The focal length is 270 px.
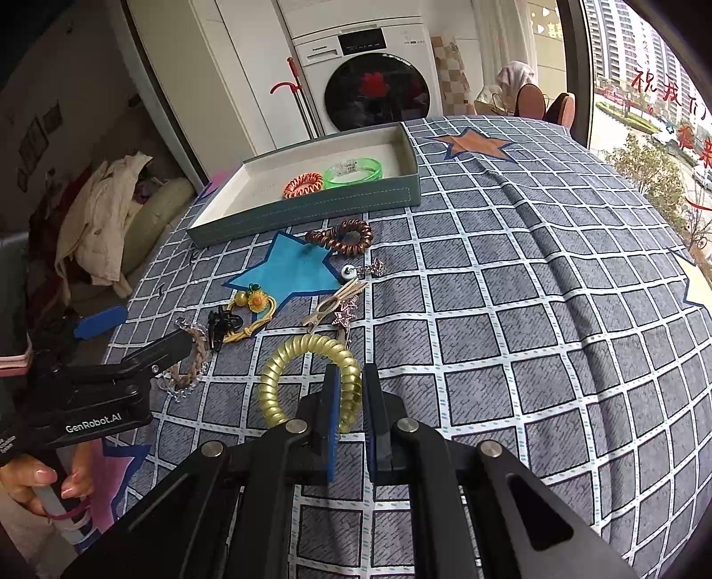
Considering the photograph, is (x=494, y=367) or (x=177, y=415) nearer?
(x=494, y=367)

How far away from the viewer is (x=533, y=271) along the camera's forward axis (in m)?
0.175

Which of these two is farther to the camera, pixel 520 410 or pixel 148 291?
pixel 148 291

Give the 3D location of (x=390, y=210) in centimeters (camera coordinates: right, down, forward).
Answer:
(4.2, -9.5, 26.4)

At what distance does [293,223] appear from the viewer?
0.945ft

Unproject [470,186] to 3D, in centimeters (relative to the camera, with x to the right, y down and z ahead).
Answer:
(13.4, -13.0, 26.1)

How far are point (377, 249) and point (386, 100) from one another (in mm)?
1188

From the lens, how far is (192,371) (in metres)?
0.198

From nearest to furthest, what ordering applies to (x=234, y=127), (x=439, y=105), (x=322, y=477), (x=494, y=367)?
(x=322, y=477)
(x=494, y=367)
(x=234, y=127)
(x=439, y=105)

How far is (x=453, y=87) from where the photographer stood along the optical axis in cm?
95.9

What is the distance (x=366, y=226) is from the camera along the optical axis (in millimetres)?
232

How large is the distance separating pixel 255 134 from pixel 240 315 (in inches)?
42.97

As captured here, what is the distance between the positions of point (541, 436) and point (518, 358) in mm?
51

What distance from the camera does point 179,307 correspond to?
25.9 centimetres

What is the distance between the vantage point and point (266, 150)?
1095 mm

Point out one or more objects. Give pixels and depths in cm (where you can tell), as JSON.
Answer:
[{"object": "grey checked cloth", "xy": [534, 312], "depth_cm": 15.5}, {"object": "yellow spiral hair tie", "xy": [293, 360]}]

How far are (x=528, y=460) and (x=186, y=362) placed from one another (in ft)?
0.860

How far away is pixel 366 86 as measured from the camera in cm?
94.7
